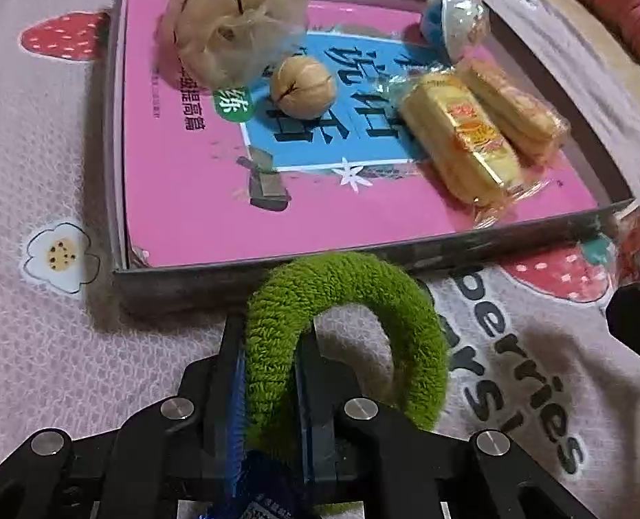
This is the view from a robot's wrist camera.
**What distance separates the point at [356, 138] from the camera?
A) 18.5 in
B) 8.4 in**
B

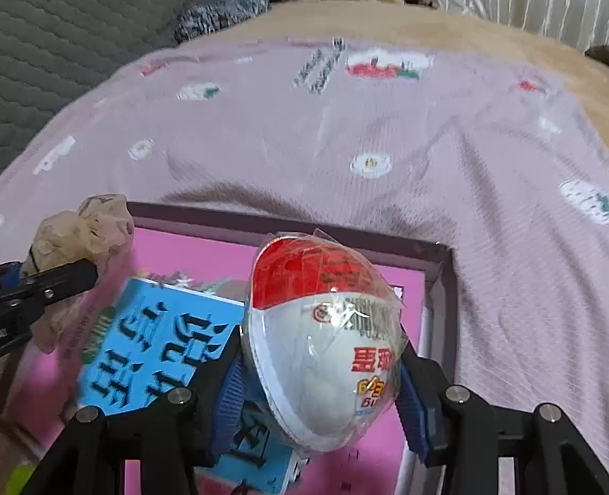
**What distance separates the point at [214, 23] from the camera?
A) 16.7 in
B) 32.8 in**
B

